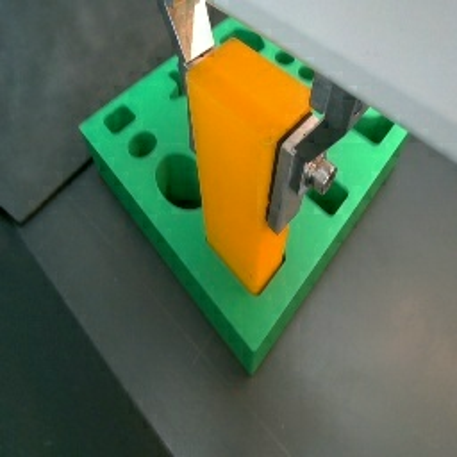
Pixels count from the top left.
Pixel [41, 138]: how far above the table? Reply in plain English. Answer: Its height is 33 mm.
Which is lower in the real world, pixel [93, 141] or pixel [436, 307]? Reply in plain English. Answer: Pixel [436, 307] is lower.
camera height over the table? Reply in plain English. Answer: The camera is at 226 mm.
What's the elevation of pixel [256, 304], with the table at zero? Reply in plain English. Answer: Its height is 49 mm.
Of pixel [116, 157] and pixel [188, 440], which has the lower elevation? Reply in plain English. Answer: Pixel [188, 440] is lower.
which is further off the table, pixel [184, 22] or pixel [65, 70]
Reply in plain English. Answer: Pixel [184, 22] is higher.
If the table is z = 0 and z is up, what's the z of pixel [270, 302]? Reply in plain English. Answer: Its height is 49 mm.
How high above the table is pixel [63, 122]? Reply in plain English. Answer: Its height is 32 mm.
